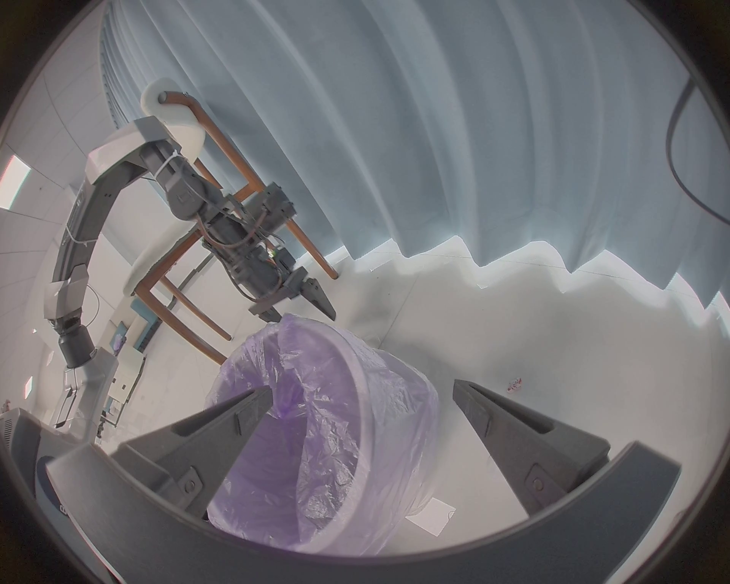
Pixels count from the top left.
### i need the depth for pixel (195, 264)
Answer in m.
Approximately 2.785 metres.

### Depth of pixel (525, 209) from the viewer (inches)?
Estimated at 12.1 inches.

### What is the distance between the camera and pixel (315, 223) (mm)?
Somewhere near 565 millimetres.

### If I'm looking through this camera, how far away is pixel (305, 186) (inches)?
19.3 inches, roughly.

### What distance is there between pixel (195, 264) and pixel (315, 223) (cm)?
Roughly 358.8 centimetres.

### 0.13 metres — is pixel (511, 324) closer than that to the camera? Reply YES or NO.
NO

